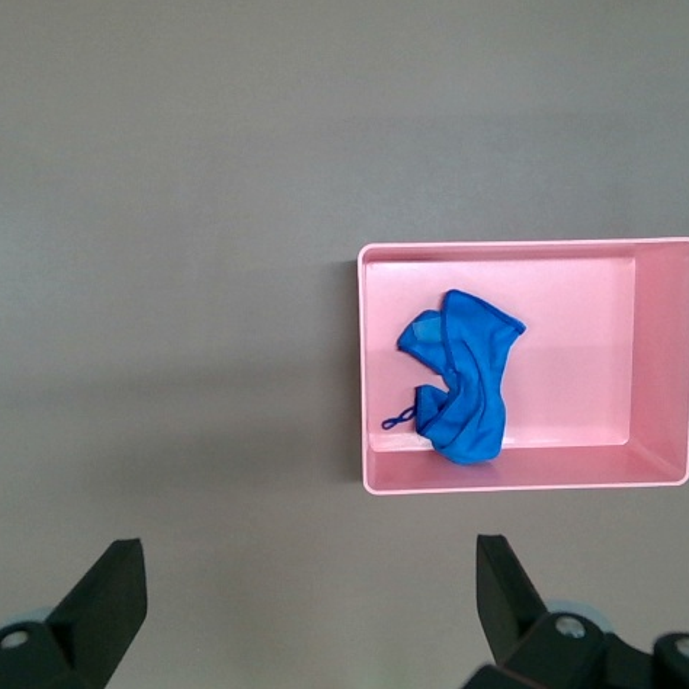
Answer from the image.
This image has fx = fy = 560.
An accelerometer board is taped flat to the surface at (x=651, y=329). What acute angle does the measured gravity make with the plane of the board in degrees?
8
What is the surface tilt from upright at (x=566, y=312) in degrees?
90
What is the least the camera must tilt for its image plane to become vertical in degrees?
83
